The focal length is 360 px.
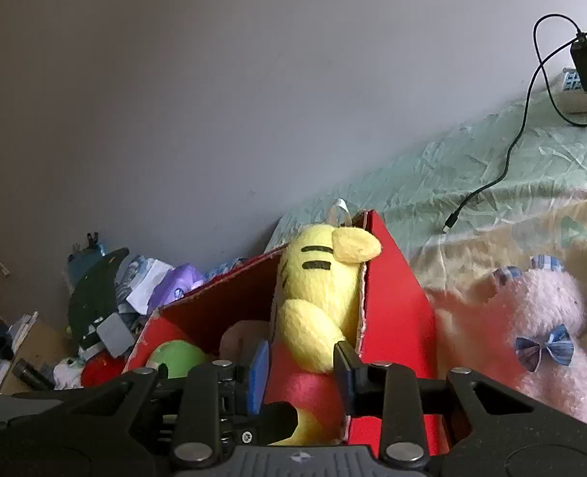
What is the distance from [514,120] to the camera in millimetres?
472

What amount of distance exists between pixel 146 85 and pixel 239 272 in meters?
0.537

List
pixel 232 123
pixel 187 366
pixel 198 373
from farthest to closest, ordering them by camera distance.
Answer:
pixel 232 123
pixel 187 366
pixel 198 373

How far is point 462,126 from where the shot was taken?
56.2 cm

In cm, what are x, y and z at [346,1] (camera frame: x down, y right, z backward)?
(-38.5, 8.2, -48.7)

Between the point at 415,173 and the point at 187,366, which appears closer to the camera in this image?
the point at 187,366

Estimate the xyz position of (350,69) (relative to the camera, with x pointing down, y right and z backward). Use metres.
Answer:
(-0.289, 0.095, -0.561)

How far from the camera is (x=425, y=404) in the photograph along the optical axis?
0.083 metres

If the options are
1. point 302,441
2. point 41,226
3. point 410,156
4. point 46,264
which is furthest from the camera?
point 46,264

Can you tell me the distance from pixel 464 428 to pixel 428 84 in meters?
0.598

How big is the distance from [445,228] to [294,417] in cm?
31.8

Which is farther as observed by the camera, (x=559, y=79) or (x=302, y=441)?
(x=559, y=79)

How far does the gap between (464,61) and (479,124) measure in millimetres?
111

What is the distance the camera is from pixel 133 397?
0.071 m

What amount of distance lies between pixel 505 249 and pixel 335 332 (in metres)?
0.235

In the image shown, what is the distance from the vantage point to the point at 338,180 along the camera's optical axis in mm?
698

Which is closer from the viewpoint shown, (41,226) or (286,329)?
(286,329)

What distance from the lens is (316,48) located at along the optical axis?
55.2 centimetres

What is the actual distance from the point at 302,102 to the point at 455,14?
1.026 feet

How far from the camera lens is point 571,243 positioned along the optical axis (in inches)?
10.27

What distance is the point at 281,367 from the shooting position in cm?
20.2

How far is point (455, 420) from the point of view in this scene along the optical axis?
0.225 feet

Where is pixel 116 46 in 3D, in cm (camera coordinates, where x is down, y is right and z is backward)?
(-40.5, -37.0, -60.9)
